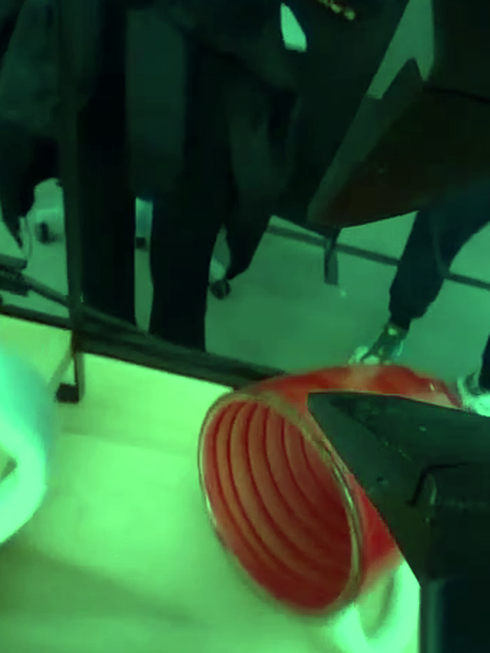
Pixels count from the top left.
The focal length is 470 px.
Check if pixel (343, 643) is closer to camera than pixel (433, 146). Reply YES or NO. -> NO
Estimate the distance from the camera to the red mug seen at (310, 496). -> 7.8 in
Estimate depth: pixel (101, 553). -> 7.5 in
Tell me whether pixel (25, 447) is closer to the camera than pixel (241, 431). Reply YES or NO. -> YES
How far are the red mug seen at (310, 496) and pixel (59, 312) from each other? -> 6.8 in
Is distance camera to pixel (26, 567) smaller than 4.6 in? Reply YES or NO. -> NO
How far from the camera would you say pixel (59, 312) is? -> 10.6 in
